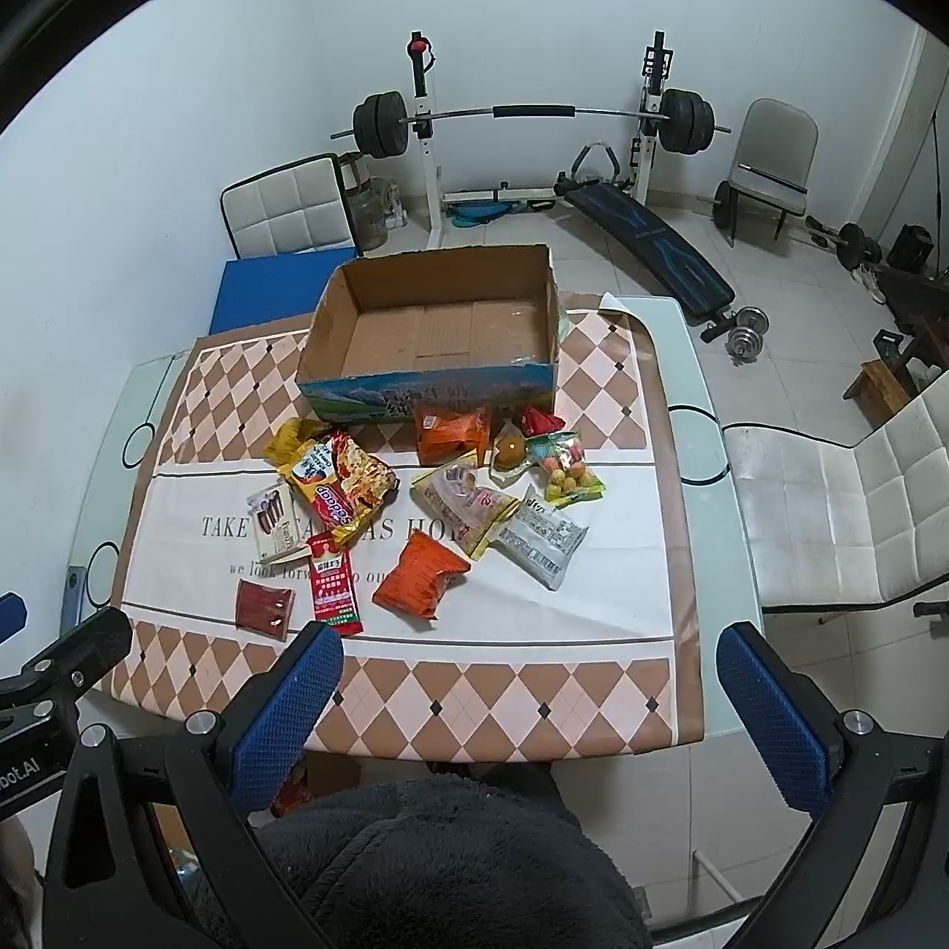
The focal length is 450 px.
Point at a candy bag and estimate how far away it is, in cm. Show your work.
Pixel: (413, 588)
Edges: (401, 611), (443, 546)
Apparent size = sqrt((443 - 401)^2 + (611 - 546)^2) = 77 px
Actual size: about 9.1 cm
Depth = focal length * actual size / apparent size = 450 * 9.1 / 77 = 53.2 cm
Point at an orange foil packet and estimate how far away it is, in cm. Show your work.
Pixel: (445, 433)
Edges: (416, 434), (489, 435)
Apparent size = sqrt((489 - 416)^2 + (435 - 434)^2) = 73 px
Actual size: about 9.6 cm
Depth = focal length * actual size / apparent size = 450 * 9.6 / 73 = 59.2 cm
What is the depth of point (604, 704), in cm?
46.9
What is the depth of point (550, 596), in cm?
52.8
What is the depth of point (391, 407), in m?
0.583
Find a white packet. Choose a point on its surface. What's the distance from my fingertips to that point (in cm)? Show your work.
Where the fingertips would meet: at (536, 617), depth: about 12.9 cm
White packet: at (539, 535), depth: about 53.3 cm
Ahead = object depth - fingertip depth = 53.3 - 12.9 = 40.4 cm
Right of the fingertips: about 0.7 cm
Down from the fingertips: about 1.4 cm
Straight-line distance = sqrt(ahead^2 + right^2 + down^2) = sqrt(40.4^2 + 0.7^2 + 1.4^2) = 40.4 cm
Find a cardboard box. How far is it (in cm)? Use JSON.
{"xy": [458, 328], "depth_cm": 69.1}
